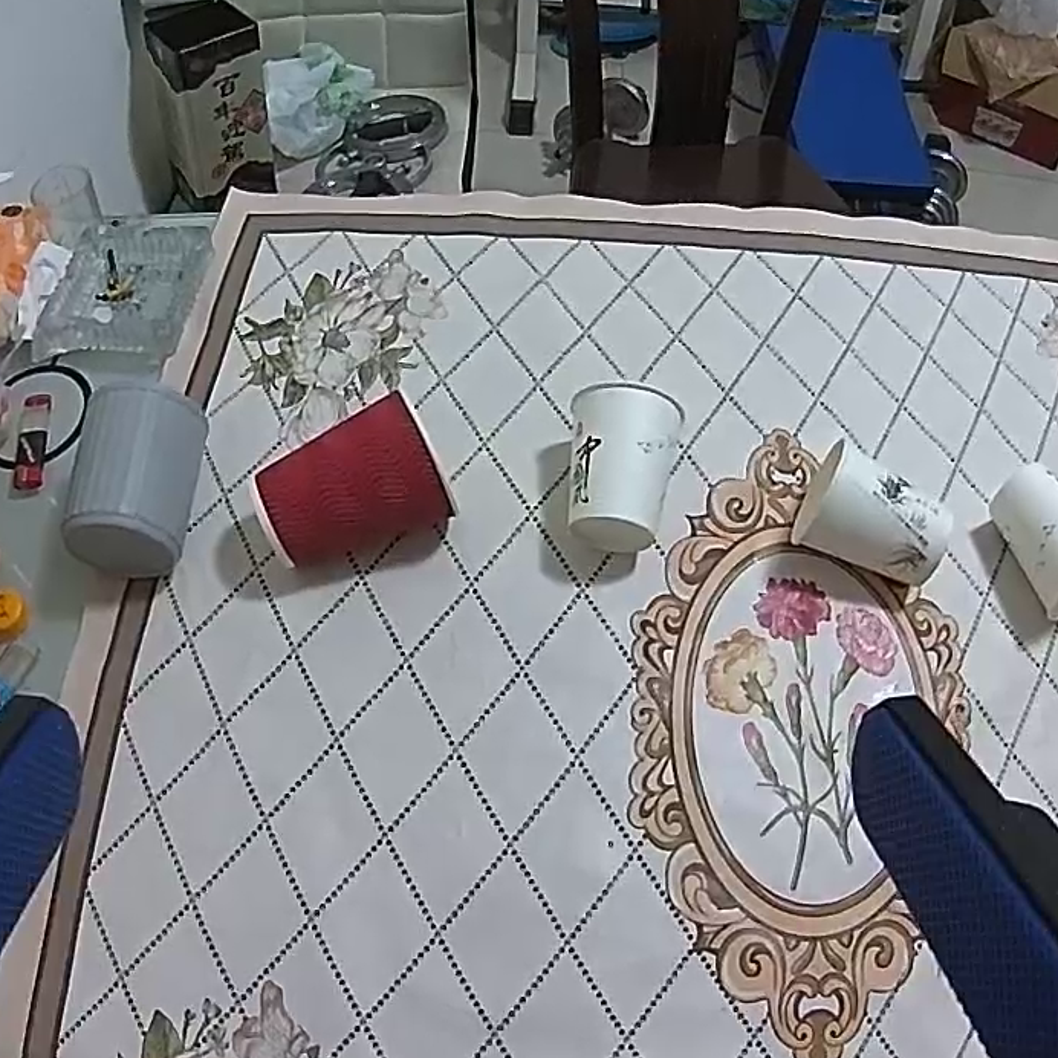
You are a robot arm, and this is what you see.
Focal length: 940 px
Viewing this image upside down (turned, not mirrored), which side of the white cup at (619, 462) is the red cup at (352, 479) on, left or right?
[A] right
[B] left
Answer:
A
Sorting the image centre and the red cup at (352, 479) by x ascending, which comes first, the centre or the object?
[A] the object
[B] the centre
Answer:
A
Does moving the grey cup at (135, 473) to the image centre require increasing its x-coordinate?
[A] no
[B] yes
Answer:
B
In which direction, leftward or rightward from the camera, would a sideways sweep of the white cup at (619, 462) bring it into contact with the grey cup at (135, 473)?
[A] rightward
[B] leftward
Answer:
B
